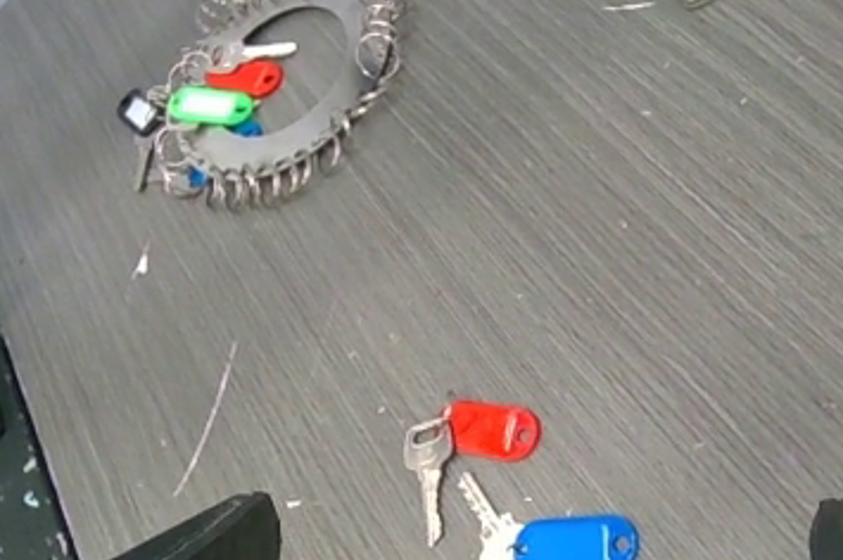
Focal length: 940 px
Query: Could you estimate how far the loose keys at 485,433 is from the fingertips of the gripper?
A. 0.231 m
B. 0.351 m
Result: A
